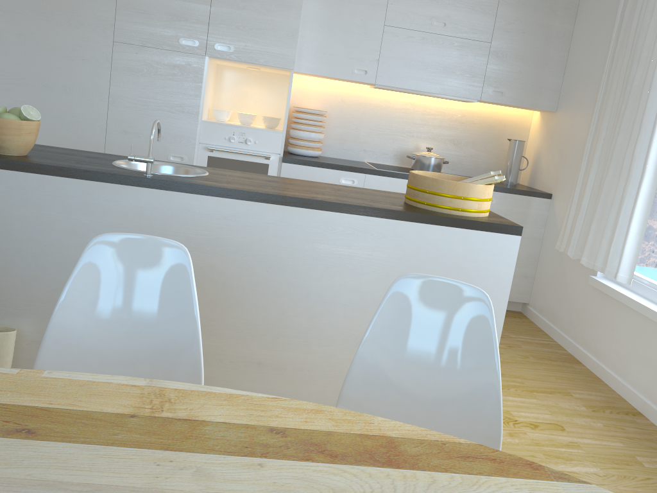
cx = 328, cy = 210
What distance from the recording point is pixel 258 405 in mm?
1070

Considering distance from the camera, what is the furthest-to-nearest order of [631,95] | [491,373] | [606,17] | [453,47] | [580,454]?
[453,47]
[606,17]
[631,95]
[580,454]
[491,373]

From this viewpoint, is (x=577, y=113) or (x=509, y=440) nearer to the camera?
(x=509, y=440)

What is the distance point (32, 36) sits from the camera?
12.1ft

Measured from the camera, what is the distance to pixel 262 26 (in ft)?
12.5

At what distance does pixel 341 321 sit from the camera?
91.3 inches

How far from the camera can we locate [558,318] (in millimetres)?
3890

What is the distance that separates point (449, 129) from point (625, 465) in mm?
2829

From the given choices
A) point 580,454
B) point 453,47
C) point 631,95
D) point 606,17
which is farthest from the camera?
point 453,47

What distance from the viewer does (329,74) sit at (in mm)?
4094

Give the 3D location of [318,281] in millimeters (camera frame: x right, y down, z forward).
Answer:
(-40, 284, 2281)

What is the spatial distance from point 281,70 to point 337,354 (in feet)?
7.65

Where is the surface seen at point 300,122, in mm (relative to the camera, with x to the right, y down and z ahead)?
(-210, -664, 4268)

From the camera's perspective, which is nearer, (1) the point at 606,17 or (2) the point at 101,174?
(2) the point at 101,174

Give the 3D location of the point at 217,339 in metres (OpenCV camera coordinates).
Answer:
(-0.45, 0.52, 2.29)

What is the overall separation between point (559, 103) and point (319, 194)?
2.69 m

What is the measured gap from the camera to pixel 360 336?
7.67 feet

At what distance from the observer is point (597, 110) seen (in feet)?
11.9

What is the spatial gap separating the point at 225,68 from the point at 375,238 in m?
2.64

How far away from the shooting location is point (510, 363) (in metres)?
3.36

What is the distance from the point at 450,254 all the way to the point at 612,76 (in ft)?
6.63

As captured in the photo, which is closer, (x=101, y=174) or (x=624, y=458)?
(x=101, y=174)

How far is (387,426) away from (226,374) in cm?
139
